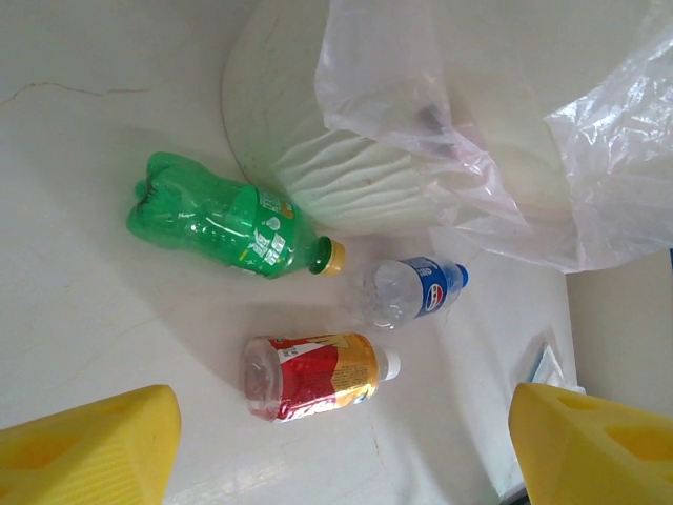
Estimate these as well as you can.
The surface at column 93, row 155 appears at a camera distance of 10.8in.
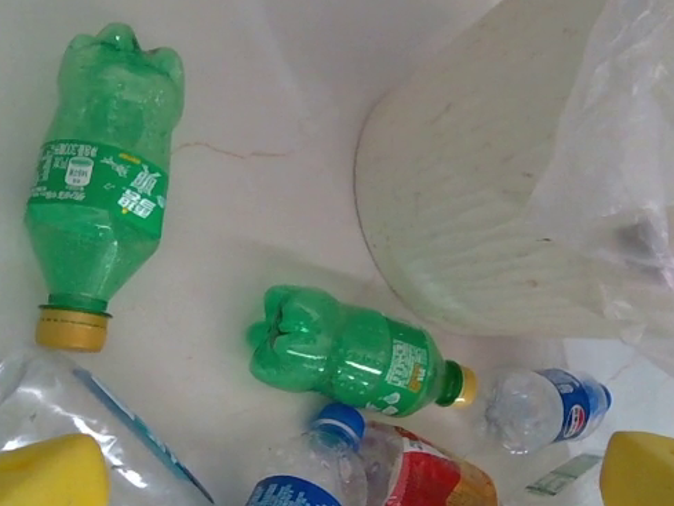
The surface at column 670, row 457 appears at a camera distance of 3.1in.
